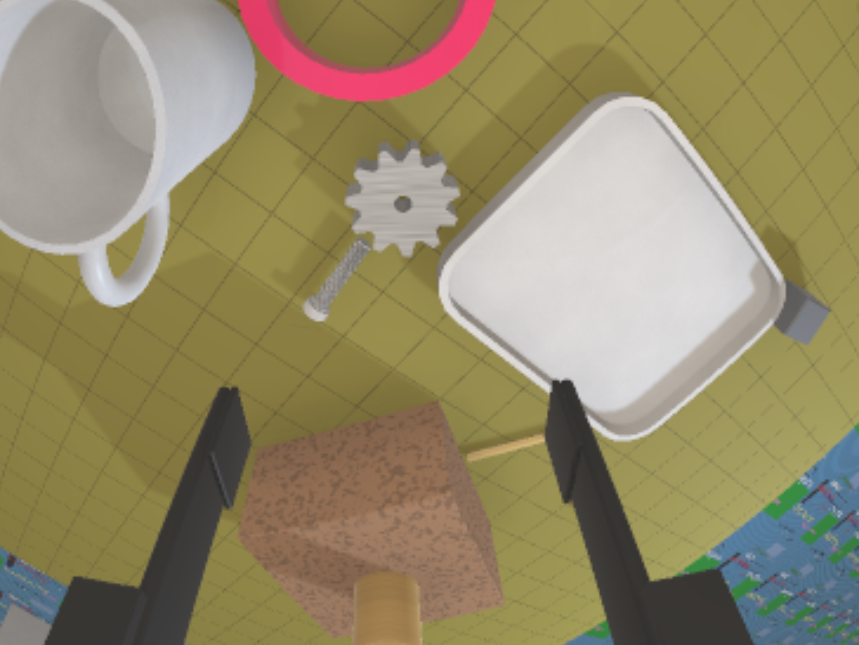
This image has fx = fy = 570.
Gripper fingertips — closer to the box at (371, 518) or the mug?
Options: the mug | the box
the box
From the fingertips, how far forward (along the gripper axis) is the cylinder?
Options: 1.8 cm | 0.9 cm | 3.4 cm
3.4 cm
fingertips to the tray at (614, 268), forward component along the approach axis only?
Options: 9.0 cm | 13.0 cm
13.0 cm
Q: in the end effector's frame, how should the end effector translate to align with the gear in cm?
Right 0.2 cm, up 1.2 cm.
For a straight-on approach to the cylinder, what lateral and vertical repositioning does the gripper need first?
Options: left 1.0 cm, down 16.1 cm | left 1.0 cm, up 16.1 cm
left 1.0 cm, down 16.1 cm
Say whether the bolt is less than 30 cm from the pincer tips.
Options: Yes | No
Yes
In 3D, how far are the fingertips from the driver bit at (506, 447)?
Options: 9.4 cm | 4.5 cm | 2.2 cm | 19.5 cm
19.5 cm
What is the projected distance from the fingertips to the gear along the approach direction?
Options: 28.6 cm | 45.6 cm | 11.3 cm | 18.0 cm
11.3 cm
